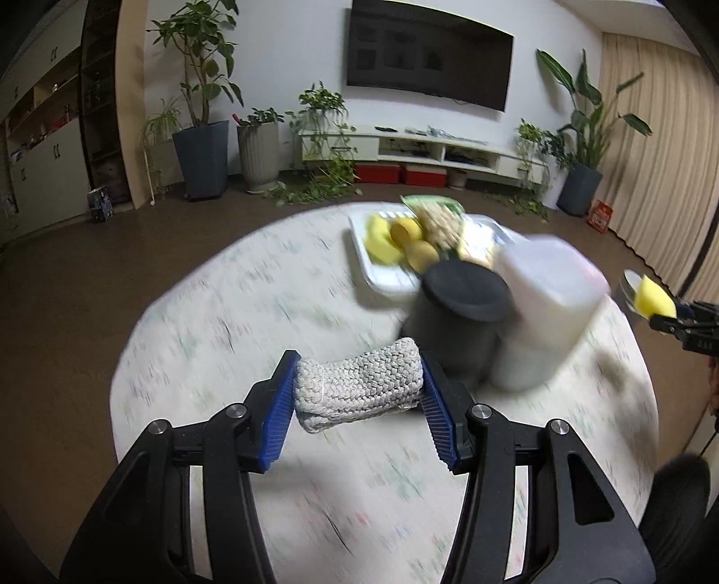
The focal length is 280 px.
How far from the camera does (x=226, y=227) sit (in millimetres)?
1392

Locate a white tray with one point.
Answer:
(382, 280)

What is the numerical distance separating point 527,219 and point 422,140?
966 mm

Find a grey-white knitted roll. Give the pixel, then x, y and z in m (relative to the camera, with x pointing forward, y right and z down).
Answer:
(359, 387), at (0.103, 0.001, 0.039)

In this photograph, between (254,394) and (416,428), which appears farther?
(416,428)

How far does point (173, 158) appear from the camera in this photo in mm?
1646

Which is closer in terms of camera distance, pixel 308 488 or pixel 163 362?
pixel 308 488

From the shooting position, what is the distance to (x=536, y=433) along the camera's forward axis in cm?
6.3

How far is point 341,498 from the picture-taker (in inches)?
6.08

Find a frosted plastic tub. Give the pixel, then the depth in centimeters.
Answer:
(544, 309), 16.5 centimeters

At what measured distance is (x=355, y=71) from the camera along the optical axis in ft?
5.02

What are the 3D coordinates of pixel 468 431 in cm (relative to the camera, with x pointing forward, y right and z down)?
(6.7, 3.2, 4.1)

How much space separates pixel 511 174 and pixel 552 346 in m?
2.19

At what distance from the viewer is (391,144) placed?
189.9 centimetres

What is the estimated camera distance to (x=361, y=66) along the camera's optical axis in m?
1.50

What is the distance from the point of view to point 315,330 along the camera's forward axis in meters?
0.28

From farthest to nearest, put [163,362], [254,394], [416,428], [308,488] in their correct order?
1. [163,362]
2. [416,428]
3. [308,488]
4. [254,394]

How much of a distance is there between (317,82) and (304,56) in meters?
0.28

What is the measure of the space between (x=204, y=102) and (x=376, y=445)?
6.696 feet

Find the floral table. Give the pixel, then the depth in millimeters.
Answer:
(215, 324), 272 millimeters

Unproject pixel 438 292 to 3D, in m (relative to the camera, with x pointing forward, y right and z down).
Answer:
(0.162, 0.049, 0.003)

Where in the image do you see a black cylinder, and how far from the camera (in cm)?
[458, 314], 15.4 cm
